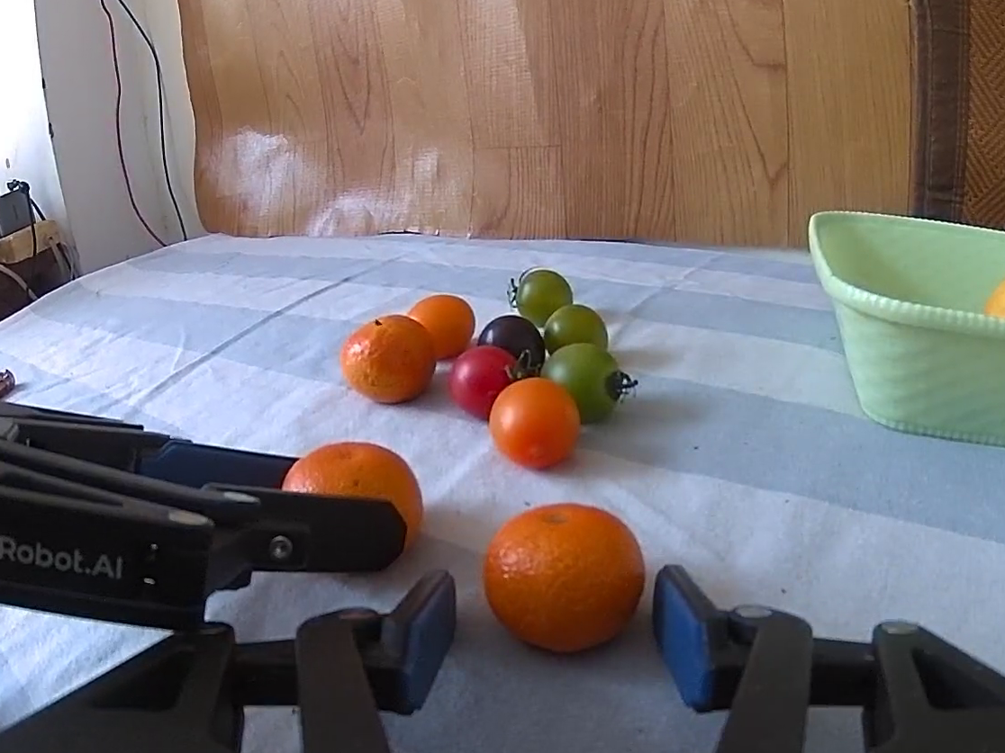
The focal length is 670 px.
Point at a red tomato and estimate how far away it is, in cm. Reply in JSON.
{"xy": [484, 371], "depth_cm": 24.4}
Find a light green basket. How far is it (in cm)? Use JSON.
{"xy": [934, 366], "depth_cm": 20.0}
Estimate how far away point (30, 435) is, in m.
0.14
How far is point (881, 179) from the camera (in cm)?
40.6
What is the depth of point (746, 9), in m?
0.39
